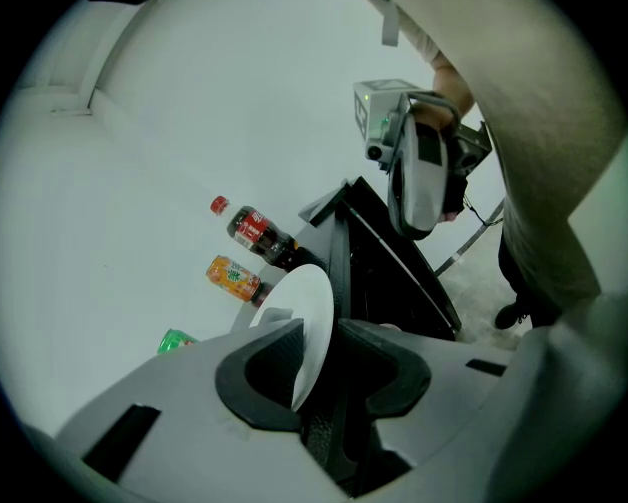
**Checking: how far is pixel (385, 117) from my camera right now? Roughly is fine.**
11 centimeters

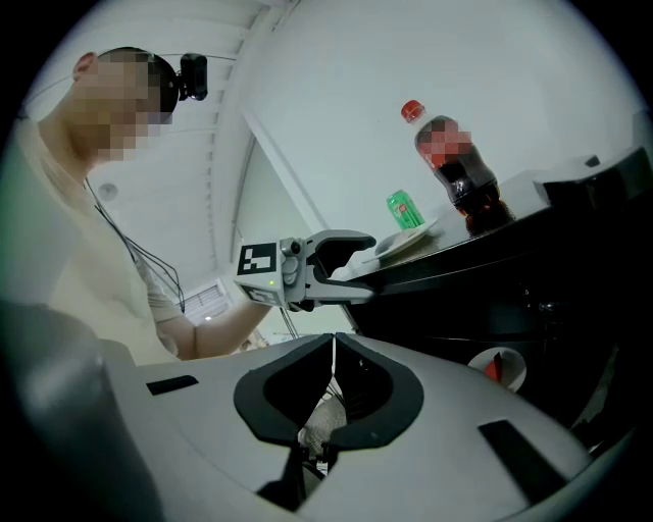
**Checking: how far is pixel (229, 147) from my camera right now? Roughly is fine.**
120 centimeters

